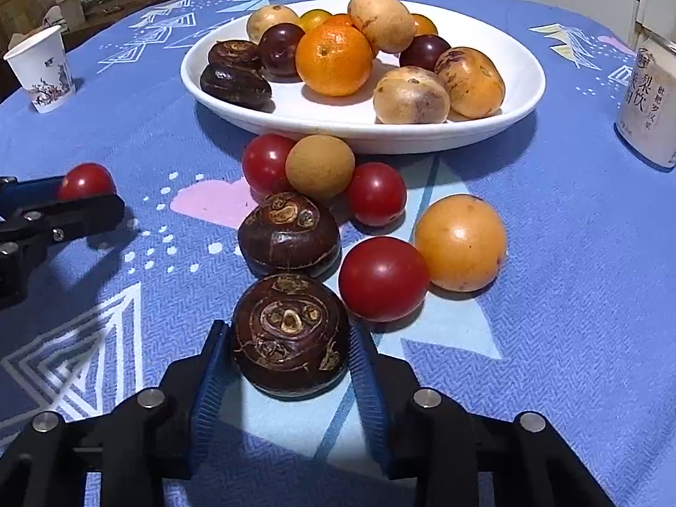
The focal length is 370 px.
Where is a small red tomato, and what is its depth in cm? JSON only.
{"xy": [384, 276], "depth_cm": 11.6}
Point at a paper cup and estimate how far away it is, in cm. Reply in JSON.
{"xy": [37, 60], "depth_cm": 27.3}
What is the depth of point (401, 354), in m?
0.12
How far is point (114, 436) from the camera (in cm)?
6.2
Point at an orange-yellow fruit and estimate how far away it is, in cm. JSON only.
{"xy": [460, 239], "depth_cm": 11.9}
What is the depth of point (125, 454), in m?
0.06
